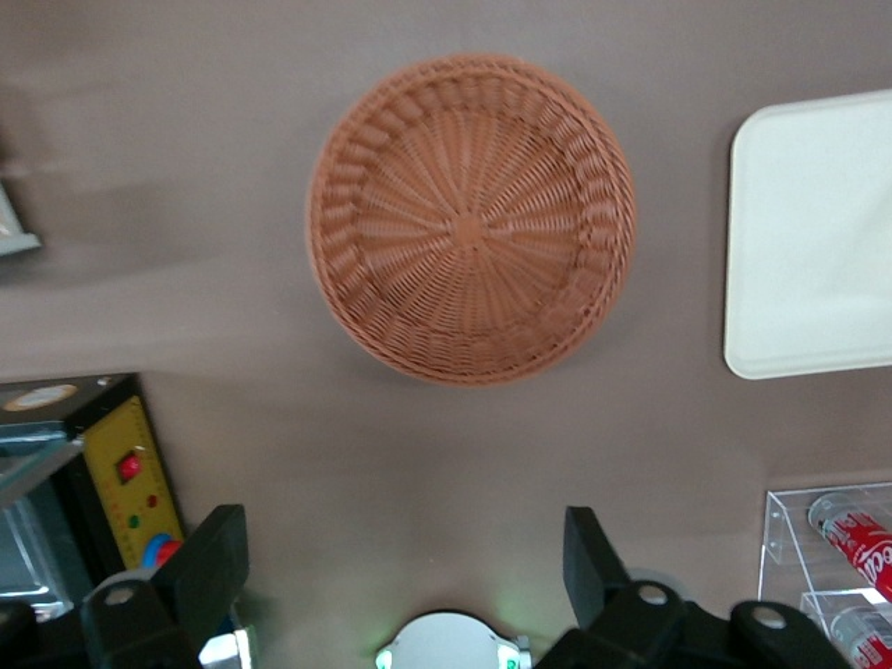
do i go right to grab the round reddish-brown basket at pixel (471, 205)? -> Yes
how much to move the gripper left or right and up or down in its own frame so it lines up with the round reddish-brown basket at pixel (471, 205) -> Right 3.5 cm and up 12.1 cm
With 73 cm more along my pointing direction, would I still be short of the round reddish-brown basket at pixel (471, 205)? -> No
